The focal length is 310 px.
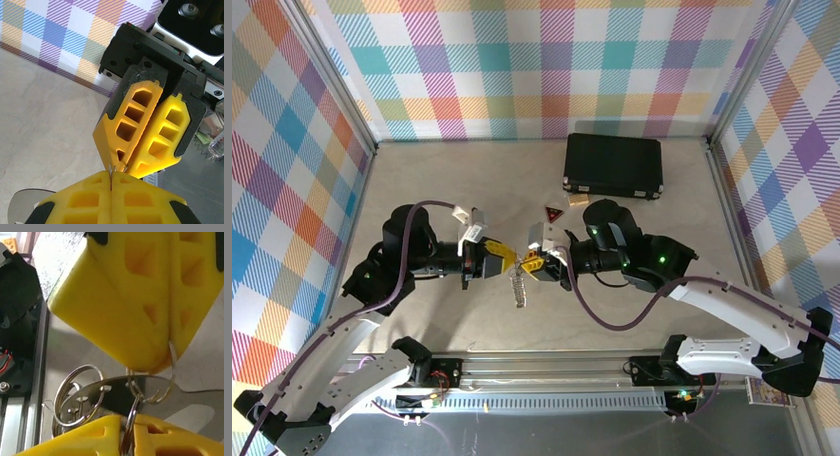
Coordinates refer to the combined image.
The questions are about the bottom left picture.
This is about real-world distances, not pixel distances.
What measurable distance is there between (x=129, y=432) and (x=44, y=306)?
46.8 cm

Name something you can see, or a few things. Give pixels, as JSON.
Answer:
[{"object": "thin silver split ring", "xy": [172, 363]}]

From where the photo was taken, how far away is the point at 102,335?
0.289 ft

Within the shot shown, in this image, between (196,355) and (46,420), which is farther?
(196,355)

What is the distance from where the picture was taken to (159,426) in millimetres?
83

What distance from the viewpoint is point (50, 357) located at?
48.0cm

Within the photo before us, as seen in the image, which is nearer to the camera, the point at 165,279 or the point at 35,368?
the point at 165,279

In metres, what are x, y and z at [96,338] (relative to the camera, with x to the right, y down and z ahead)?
(-0.005, -0.002, 0.090)

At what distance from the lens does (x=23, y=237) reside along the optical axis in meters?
0.638

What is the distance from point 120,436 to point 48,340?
0.429 m

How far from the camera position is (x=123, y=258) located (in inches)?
3.05

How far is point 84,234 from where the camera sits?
0.074 m

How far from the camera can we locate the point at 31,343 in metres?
0.477

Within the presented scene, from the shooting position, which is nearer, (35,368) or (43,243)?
(43,243)

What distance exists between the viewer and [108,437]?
0.078 meters

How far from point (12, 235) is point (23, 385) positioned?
14.17 inches

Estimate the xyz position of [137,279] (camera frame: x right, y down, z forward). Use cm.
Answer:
(0.7, -1.7, 8.0)
